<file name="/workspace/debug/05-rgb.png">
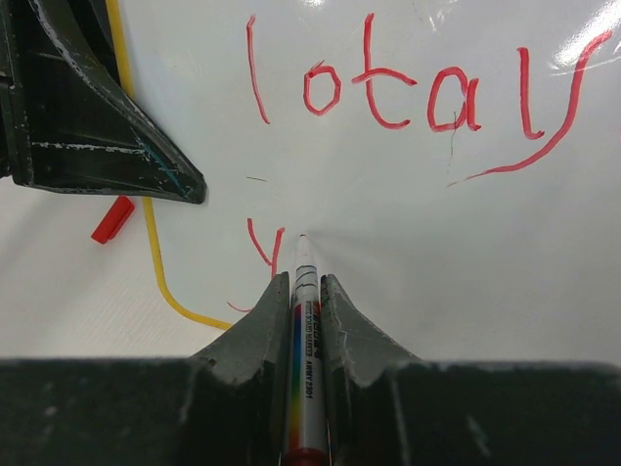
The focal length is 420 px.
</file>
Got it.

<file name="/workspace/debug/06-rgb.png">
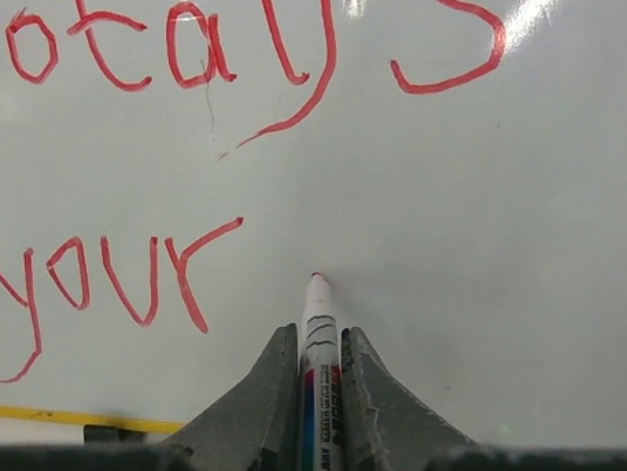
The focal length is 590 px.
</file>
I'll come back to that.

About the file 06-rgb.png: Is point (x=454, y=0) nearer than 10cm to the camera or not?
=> no
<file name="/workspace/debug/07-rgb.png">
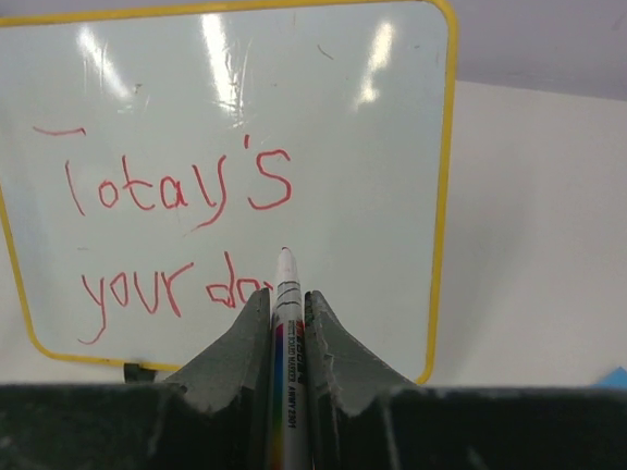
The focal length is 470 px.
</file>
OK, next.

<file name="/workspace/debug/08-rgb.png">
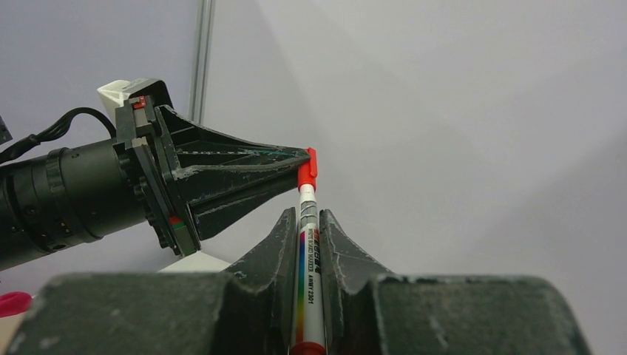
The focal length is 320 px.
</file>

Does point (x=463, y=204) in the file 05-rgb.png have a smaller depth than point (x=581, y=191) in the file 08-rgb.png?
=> yes
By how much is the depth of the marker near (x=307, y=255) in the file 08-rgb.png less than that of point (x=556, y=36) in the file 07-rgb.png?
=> 45.7cm
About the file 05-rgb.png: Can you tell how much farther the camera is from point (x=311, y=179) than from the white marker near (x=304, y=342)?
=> 9.0cm
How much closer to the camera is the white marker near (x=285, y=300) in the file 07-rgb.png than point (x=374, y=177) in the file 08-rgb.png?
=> 63.7cm
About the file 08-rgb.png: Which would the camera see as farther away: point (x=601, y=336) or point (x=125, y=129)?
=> point (x=601, y=336)
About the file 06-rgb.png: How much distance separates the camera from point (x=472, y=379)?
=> 22.0cm
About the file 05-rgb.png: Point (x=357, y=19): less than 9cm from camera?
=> no
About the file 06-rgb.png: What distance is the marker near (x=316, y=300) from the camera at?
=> 18.0cm
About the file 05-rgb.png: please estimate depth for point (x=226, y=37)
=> 18.2cm
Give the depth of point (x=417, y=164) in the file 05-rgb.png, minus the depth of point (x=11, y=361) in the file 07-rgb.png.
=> -25.1cm
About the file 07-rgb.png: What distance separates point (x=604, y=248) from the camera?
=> 46.6cm
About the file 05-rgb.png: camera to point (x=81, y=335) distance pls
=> 30.4cm
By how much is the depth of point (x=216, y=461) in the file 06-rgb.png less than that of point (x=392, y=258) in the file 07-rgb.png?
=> 27.3cm
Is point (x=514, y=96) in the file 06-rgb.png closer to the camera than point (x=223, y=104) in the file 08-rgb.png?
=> yes
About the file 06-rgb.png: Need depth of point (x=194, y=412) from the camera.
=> 24.5cm
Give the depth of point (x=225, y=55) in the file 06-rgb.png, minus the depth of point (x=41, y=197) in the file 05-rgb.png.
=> -17.6cm
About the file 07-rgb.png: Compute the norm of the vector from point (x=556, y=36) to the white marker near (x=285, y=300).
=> 59.4cm
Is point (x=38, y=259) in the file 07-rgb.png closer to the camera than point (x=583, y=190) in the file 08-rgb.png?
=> yes
